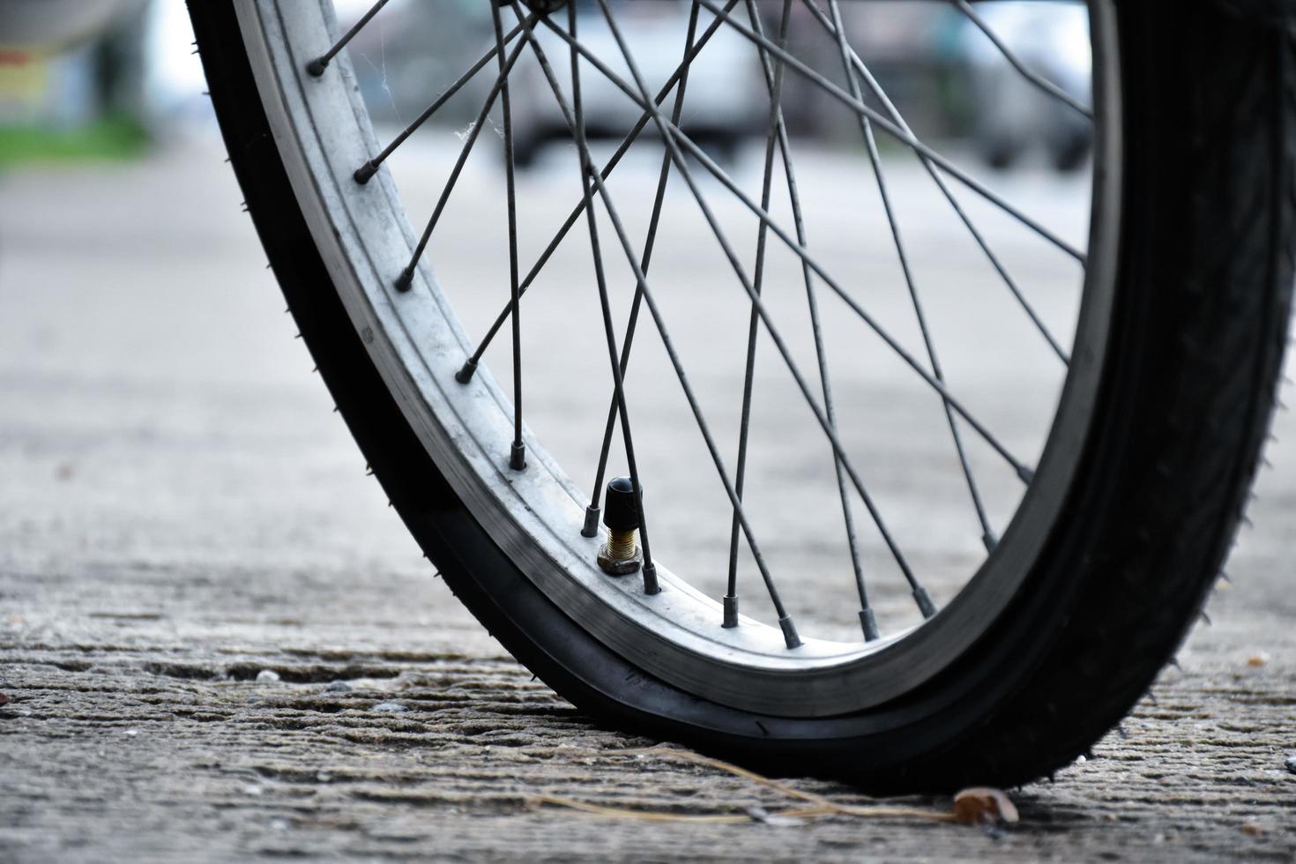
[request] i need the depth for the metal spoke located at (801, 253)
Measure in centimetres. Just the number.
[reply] 60.9
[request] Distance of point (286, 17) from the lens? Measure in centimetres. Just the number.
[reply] 66.6
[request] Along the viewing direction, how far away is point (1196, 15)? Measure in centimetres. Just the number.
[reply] 51.9
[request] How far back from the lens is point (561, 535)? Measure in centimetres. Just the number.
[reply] 67.3
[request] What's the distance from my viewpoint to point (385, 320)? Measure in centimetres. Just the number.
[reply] 67.1
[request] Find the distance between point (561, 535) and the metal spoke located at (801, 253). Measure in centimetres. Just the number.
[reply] 12.3
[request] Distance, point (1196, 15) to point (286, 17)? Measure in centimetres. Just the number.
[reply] 27.8
